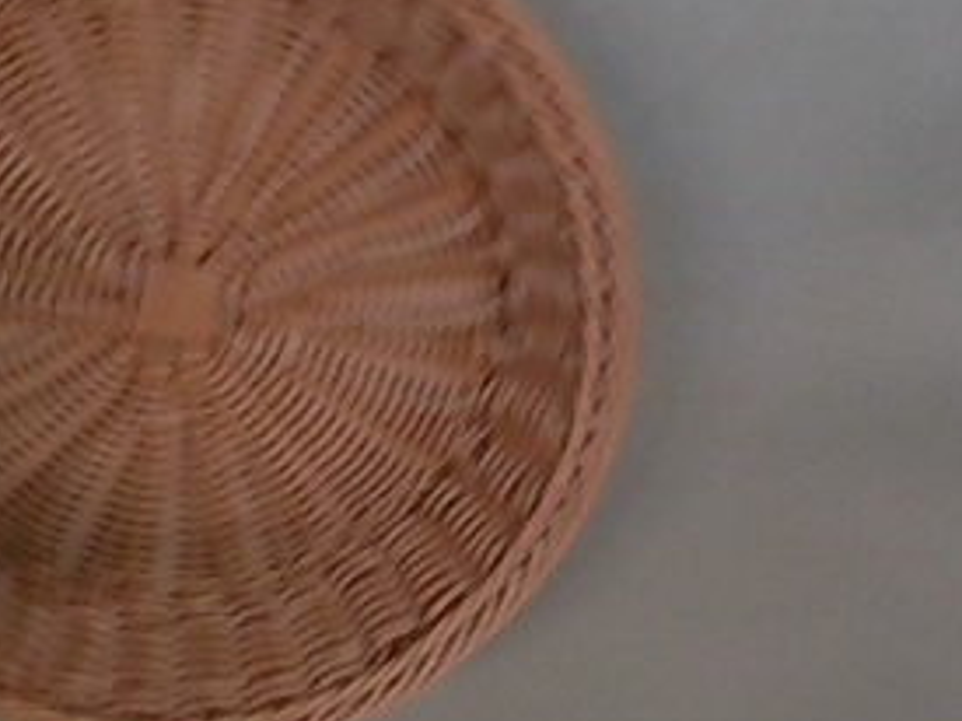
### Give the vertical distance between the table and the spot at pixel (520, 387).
Roughly 1.1 inches.

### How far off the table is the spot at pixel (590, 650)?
Roughly 0.0 inches.

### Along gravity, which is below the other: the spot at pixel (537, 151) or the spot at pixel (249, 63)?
The spot at pixel (249, 63).

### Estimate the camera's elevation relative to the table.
Roughly 18.6 inches.

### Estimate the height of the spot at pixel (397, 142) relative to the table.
Roughly 0.6 inches.

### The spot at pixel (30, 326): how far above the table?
Roughly 0.6 inches.

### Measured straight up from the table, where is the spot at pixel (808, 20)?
Roughly 0.0 inches.

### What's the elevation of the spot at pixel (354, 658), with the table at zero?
Roughly 1.8 inches.

